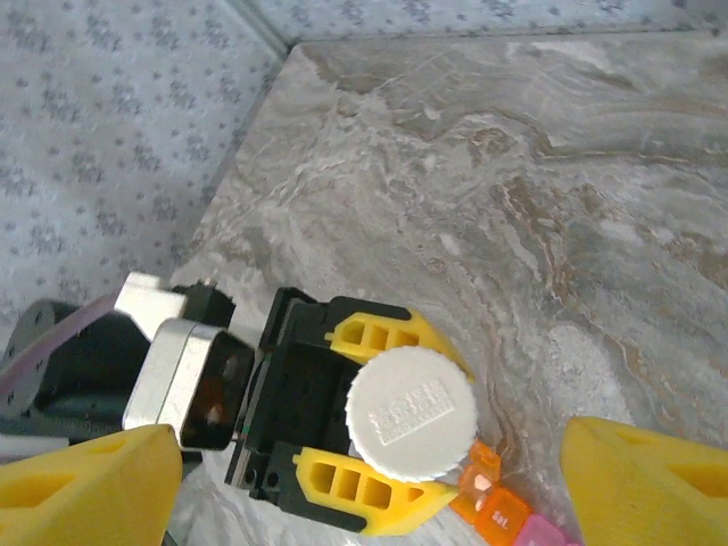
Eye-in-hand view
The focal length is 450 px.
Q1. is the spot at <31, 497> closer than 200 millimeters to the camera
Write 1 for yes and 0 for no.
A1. 1

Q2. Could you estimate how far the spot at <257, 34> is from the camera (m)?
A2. Looks like 0.765 meters.

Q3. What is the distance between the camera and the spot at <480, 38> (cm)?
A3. 54.4 centimeters, roughly.

